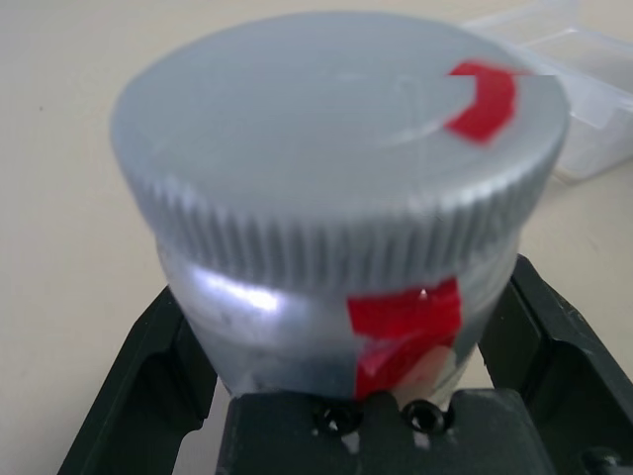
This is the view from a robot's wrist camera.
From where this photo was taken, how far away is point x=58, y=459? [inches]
Approx. 4.8 in
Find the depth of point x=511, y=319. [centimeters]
Approx. 8.7 cm
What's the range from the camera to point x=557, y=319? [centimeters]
Approx. 7.8 cm
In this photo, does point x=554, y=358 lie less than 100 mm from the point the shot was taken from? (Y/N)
Y
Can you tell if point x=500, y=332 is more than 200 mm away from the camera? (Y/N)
N
